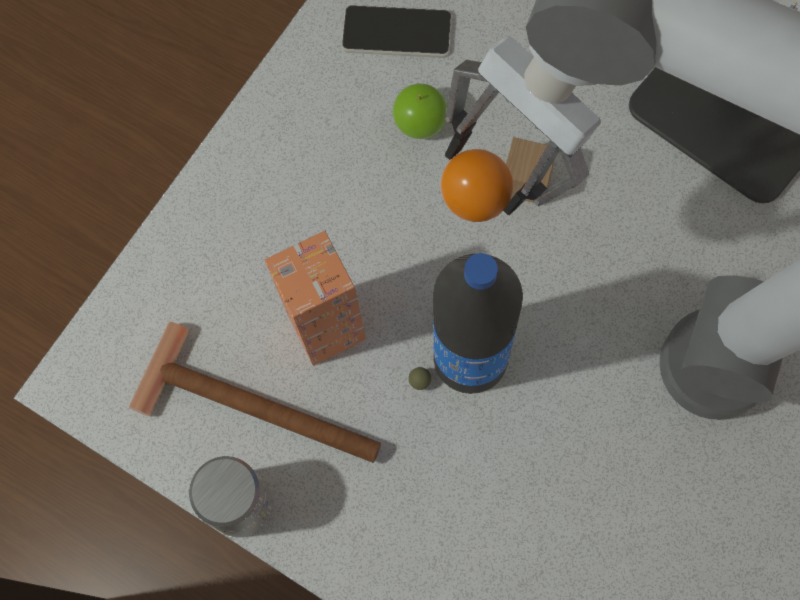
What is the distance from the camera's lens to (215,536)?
2138 millimetres

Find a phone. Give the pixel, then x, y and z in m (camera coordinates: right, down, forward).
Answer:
[396,31], at (-0.005, -0.347, 1.444)

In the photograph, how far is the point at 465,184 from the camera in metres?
1.026

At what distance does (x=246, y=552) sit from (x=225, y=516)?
3.311 ft

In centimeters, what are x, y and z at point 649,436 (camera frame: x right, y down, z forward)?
(28.6, 15.6, 128.0)

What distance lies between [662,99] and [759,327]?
434 millimetres

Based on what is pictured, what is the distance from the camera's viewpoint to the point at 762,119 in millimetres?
1388

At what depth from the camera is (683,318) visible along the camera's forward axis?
1289mm

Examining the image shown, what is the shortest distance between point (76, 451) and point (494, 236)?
1.184 m

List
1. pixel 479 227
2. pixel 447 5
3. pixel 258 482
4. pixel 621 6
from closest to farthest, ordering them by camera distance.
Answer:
pixel 621 6 → pixel 258 482 → pixel 479 227 → pixel 447 5

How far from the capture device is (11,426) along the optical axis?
2.217m

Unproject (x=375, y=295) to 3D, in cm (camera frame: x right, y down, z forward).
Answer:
(-2.9, -0.5, 134.3)

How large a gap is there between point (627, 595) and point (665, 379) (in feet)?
0.807

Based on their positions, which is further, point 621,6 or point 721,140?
point 721,140

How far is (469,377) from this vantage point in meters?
1.228

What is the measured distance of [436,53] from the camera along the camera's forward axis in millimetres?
1433

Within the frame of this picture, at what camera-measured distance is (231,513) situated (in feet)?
3.799

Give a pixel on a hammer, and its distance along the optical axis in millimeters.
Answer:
(238, 399), 1282 millimeters

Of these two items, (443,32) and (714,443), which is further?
(443,32)
